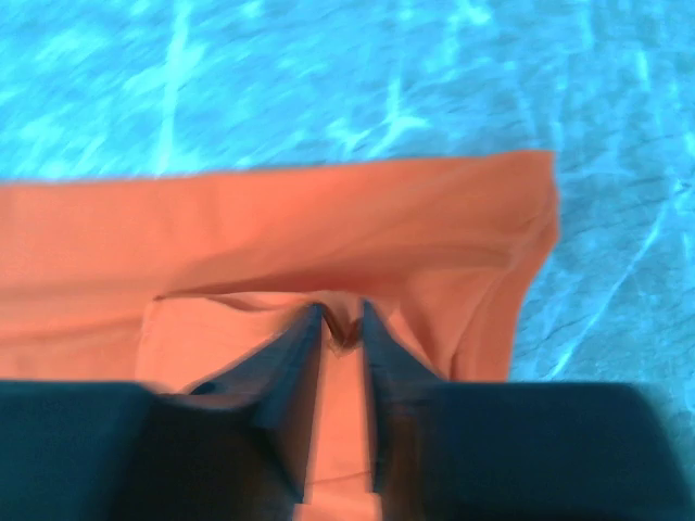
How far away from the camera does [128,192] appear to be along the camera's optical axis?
228mm

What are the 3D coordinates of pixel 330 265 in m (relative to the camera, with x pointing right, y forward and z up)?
(-0.014, 0.242, -0.004)

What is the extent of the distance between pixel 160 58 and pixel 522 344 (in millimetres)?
261

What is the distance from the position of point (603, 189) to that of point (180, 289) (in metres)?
0.251

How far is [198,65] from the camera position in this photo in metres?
0.221

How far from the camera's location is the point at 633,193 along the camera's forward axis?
0.826 ft

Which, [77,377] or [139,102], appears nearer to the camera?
[139,102]

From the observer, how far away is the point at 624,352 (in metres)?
0.268

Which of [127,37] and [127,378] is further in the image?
[127,378]

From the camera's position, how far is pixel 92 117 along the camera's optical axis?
0.726 feet

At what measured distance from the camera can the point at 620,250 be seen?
0.843 feet

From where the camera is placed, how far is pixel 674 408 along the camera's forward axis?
0.914ft

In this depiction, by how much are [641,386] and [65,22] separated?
39.3 centimetres

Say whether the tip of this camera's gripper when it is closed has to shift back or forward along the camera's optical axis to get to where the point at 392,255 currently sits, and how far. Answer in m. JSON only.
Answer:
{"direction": "forward", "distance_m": 0.091}

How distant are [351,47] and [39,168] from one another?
17.7 cm

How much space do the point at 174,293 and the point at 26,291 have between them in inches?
3.13

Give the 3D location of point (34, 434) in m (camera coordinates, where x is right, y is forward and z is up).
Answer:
(-0.024, 0.032, -0.013)

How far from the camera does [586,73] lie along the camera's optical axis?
23.8cm

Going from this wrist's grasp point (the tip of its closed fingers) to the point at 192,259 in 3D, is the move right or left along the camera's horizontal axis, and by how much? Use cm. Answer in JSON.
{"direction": "left", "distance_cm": 8.5}

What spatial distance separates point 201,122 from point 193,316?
0.344ft

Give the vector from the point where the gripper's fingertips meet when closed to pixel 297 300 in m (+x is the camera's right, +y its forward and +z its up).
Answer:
(-0.027, 0.085, -0.004)

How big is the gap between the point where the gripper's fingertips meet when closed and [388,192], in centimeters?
10.7

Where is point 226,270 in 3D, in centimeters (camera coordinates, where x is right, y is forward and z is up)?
(-7.3, 23.9, -0.7)

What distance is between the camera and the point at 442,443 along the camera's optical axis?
0.032 m
